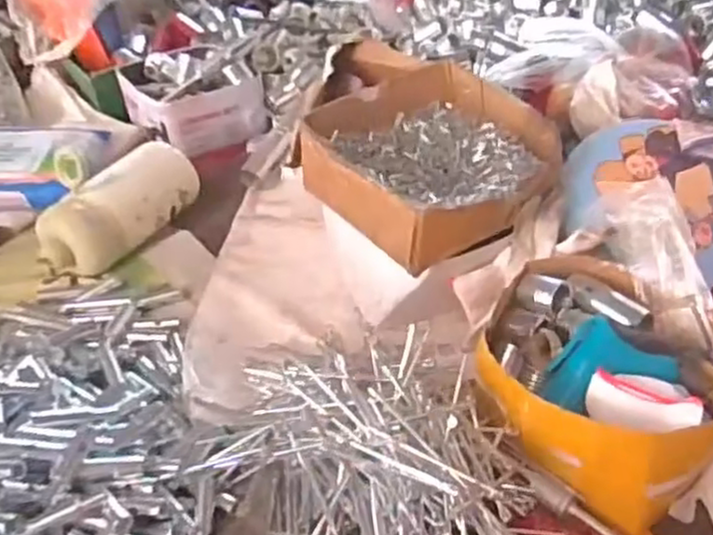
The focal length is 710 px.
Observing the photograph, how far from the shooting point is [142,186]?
668 millimetres

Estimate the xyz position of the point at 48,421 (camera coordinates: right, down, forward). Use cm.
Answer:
(-19.2, 10.0, 50.3)

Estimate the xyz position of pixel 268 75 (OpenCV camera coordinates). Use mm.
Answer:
(-91, -215, 842)

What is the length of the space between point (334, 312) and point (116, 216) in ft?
0.656

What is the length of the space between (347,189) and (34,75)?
0.545 m

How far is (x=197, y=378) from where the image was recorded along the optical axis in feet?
1.818

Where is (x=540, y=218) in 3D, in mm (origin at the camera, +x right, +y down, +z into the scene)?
(149, -39, 560)

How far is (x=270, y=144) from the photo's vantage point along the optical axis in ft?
2.568

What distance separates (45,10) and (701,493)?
815 millimetres

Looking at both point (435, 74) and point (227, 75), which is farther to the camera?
point (227, 75)

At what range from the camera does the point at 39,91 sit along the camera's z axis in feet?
3.007

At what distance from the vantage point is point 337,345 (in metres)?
0.612

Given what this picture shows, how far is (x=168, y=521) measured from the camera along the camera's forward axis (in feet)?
1.540

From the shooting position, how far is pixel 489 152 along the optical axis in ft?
1.980

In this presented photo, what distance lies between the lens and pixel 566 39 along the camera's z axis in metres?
0.705

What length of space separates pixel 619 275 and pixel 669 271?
37 millimetres

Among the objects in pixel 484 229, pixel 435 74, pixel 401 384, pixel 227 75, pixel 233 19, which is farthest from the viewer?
pixel 233 19

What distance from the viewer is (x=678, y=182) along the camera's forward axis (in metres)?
0.585

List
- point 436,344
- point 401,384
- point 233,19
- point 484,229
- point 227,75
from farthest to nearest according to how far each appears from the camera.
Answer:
point 233,19 → point 227,75 → point 436,344 → point 484,229 → point 401,384

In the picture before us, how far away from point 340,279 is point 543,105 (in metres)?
0.269

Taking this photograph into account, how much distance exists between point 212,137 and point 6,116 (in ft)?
0.842

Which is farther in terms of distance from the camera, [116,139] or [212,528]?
[116,139]

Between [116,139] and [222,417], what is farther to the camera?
[116,139]
